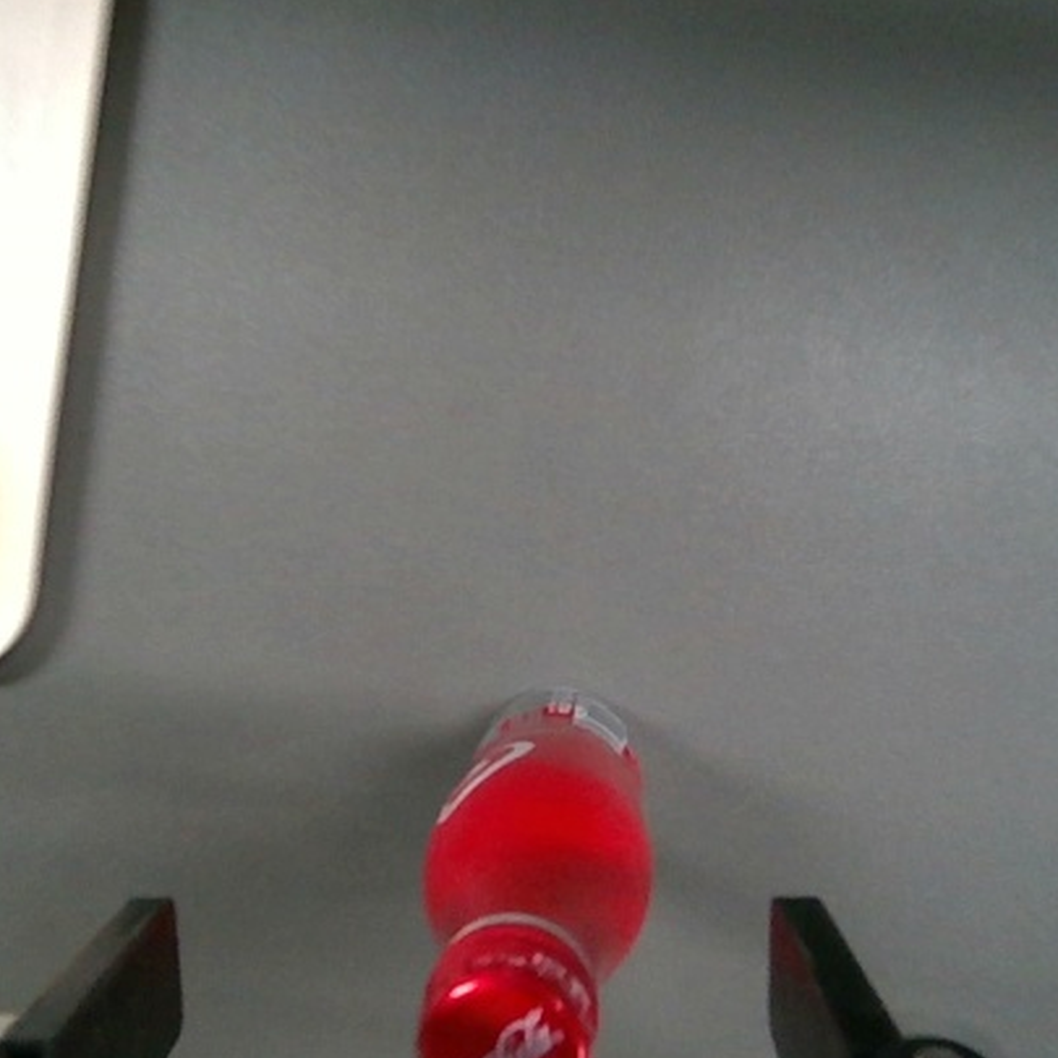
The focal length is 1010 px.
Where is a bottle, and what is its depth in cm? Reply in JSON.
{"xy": [542, 858], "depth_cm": 19.6}
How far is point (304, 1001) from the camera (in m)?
0.334
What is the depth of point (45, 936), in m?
0.337
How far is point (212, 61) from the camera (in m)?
0.324
